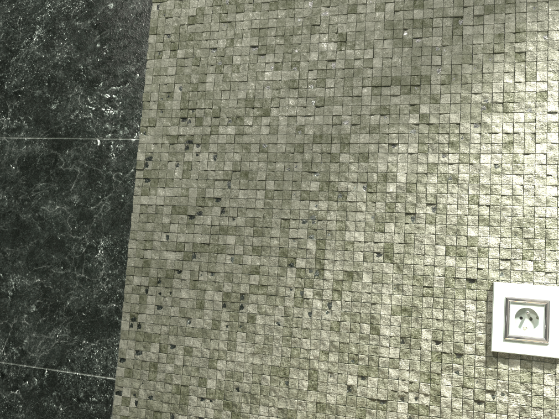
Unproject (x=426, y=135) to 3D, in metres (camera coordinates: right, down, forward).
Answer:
(0.30, -0.15, 0.95)

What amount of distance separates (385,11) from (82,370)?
105cm

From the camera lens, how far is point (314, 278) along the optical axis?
39.7 inches

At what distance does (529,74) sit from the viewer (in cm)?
88

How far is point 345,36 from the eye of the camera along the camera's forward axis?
3.38 ft

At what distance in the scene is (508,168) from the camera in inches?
34.7

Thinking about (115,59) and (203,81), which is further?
(115,59)

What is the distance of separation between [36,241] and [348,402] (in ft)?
2.77

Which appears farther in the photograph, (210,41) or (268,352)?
(210,41)

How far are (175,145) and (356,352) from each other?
62 centimetres

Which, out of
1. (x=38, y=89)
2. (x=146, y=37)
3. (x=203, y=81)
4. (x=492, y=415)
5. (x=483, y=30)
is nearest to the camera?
(x=492, y=415)

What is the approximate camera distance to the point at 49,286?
125 cm

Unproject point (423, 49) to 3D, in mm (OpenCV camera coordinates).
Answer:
(297, -331, 963)

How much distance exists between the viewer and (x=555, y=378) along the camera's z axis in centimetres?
82

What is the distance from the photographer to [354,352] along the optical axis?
37.7 inches

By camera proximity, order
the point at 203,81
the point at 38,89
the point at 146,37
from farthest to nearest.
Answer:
the point at 38,89, the point at 146,37, the point at 203,81

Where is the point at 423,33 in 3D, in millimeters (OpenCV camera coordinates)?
(298, -366, 967)

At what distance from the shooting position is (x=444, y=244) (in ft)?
2.99

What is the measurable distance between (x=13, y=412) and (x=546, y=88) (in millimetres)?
1390

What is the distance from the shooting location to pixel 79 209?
4.07ft

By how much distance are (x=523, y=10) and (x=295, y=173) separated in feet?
1.87

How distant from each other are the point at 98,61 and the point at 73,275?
523mm

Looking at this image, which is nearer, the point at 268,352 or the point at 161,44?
the point at 268,352
